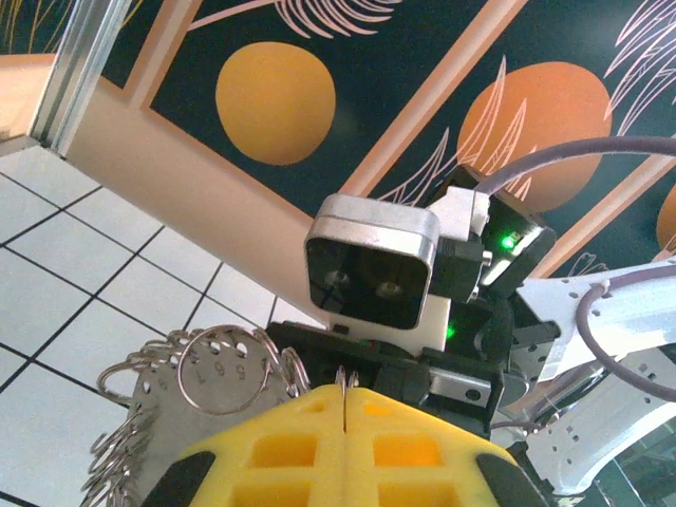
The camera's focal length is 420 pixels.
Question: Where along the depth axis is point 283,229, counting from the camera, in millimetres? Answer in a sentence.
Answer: Point 283,229 is at a depth of 713 millimetres.

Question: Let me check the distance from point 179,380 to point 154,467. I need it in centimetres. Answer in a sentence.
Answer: Taking depth into account, point 179,380 and point 154,467 are 2.8 centimetres apart.

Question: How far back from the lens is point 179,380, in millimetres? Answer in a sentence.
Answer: Along the camera's viewing axis, point 179,380 is 113 millimetres out.

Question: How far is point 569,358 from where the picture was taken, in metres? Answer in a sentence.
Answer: From the viewpoint of this photo, point 569,358 is 0.287 metres away.

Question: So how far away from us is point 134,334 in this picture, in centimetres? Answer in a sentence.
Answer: From where the picture was taken, point 134,334 is about 44.5 centimetres away.

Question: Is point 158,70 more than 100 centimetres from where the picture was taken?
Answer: No

